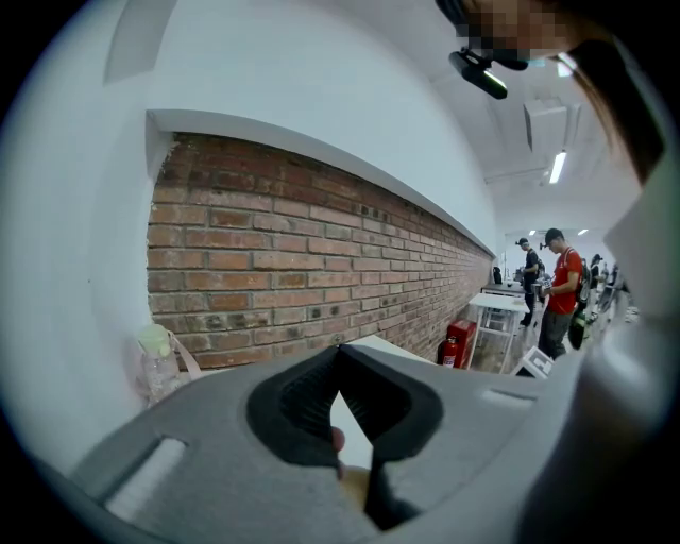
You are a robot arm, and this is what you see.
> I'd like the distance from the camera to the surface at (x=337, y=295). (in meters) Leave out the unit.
0.597
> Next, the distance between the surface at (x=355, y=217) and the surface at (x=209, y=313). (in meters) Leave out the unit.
0.600
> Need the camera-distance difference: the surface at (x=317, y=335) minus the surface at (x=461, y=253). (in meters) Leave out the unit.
-0.900
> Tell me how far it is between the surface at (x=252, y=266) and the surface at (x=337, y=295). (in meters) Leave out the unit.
0.315
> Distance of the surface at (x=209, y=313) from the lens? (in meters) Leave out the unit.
0.363
